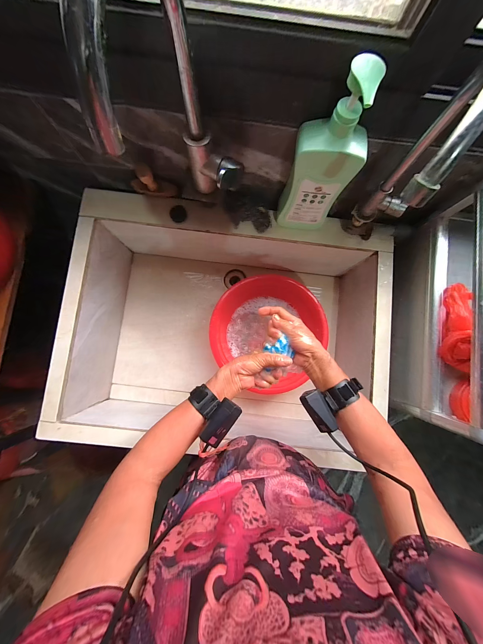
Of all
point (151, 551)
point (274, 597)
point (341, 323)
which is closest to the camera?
point (274, 597)

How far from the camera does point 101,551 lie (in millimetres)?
214

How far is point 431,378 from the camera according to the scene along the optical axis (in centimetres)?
44.8

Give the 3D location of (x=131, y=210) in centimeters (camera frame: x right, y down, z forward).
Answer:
(-25.5, -25.7, 52.2)

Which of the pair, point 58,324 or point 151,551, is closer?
point 151,551

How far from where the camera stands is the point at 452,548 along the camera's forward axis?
8.51 inches

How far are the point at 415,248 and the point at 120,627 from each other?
719mm

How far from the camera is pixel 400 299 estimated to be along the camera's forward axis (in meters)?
0.56

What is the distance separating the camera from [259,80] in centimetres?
31.1

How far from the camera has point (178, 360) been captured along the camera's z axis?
66.0cm

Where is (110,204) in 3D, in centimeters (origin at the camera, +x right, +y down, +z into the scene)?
(-29.9, -26.7, 51.4)

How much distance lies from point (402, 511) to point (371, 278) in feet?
1.49

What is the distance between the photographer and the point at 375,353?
1.687 feet

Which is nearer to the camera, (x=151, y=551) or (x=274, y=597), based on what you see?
(x=274, y=597)

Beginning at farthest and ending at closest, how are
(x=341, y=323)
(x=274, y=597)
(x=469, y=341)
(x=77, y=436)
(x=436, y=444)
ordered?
1. (x=436, y=444)
2. (x=341, y=323)
3. (x=77, y=436)
4. (x=469, y=341)
5. (x=274, y=597)

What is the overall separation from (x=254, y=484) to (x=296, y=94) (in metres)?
0.55

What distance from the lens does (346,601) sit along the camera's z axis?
0.19 meters

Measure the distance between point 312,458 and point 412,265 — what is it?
48.8cm

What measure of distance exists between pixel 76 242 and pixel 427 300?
30.41 inches

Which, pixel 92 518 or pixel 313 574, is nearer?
pixel 313 574

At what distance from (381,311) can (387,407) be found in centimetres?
21.4

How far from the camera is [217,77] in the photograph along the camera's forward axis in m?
0.31

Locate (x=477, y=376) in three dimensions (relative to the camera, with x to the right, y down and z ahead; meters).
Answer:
(0.373, 0.086, 0.357)
